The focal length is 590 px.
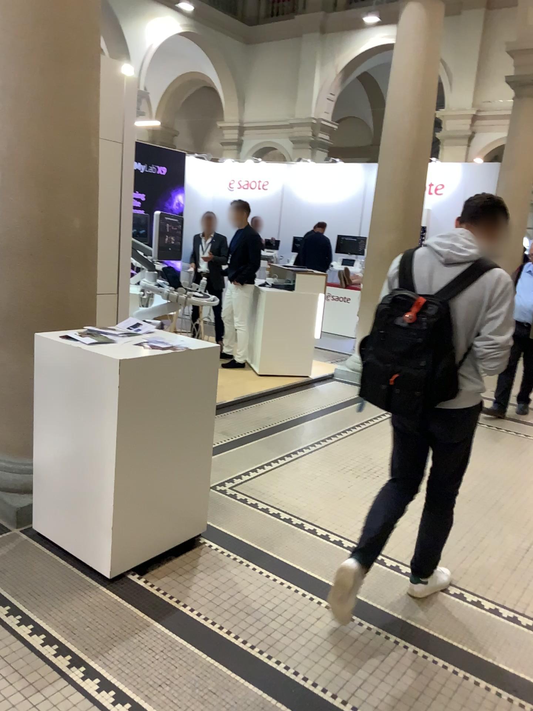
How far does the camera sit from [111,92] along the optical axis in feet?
10.9

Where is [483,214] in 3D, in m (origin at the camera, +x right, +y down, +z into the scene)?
(0.85, -0.55, 2.33)

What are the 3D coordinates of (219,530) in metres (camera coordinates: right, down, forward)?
(-0.25, 0.92, 3.06)

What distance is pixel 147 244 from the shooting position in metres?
4.61

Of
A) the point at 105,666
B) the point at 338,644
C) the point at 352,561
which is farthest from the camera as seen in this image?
the point at 352,561

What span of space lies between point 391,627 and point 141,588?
3.46ft

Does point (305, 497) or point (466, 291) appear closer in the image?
point (466, 291)

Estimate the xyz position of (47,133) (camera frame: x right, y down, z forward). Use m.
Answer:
(-1.04, -1.04, 2.79)

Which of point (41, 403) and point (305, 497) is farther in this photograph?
point (305, 497)

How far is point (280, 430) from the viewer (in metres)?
4.64

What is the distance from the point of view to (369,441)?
4.53 meters

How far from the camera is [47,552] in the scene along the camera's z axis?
2740mm

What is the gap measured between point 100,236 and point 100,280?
29 centimetres

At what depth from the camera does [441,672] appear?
86.6 inches

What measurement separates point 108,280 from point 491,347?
2670 mm

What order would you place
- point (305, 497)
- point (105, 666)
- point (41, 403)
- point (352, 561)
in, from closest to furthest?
point (105, 666)
point (352, 561)
point (41, 403)
point (305, 497)

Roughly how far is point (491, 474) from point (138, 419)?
275 cm

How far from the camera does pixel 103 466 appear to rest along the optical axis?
2.47 m

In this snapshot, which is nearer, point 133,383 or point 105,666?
point 105,666

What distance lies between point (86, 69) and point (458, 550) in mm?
3079

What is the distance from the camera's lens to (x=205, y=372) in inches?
110

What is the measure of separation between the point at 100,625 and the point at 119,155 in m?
2.90

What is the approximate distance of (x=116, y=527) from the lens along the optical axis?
8.25 feet
